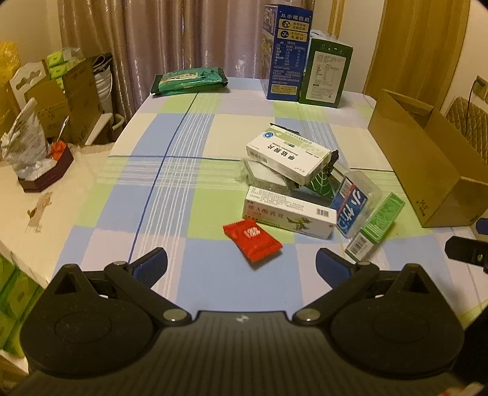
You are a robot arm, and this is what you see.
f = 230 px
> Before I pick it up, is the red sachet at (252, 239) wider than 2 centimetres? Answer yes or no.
yes
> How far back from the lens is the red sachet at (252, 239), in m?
0.277 metres
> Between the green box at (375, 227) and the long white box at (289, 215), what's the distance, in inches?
4.6 inches
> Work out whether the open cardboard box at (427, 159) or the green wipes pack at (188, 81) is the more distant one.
the green wipes pack
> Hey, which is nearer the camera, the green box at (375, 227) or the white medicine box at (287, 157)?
the green box
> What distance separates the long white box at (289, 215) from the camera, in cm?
29.4 centimetres
